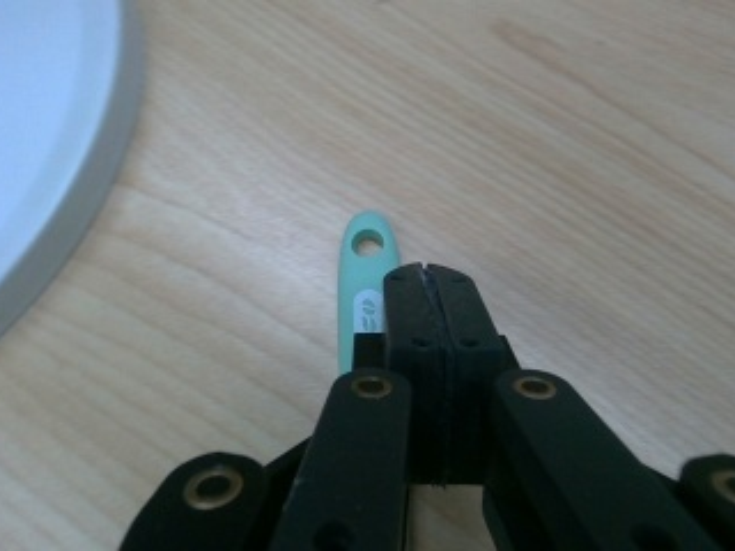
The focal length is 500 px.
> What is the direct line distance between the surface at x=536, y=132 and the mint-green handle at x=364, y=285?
Best guess: 70 millimeters.
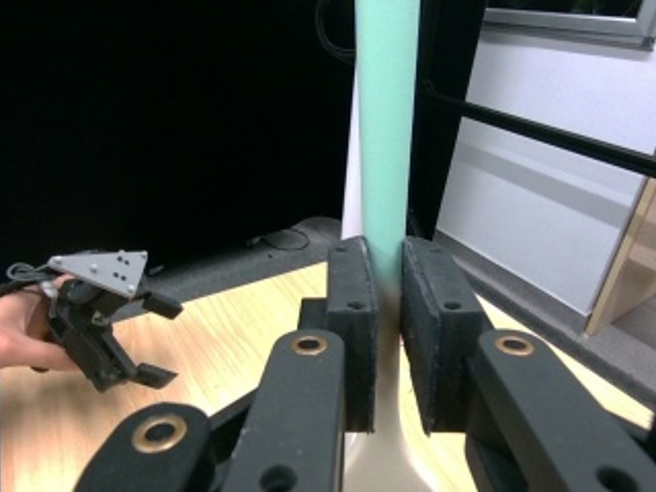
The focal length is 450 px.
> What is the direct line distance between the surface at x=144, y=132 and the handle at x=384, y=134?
Best guess: 1427 millimeters.
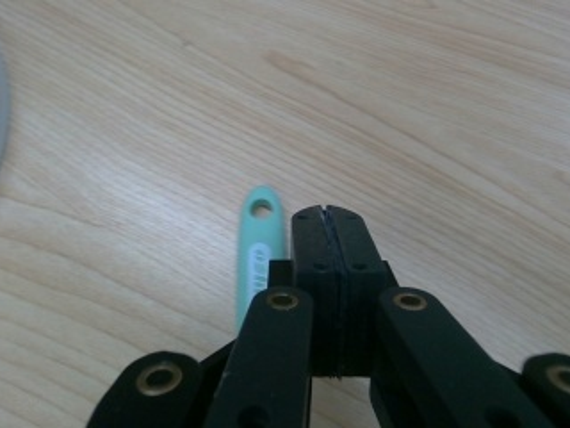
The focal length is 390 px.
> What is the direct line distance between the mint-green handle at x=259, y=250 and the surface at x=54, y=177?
Best guess: 85 millimeters.
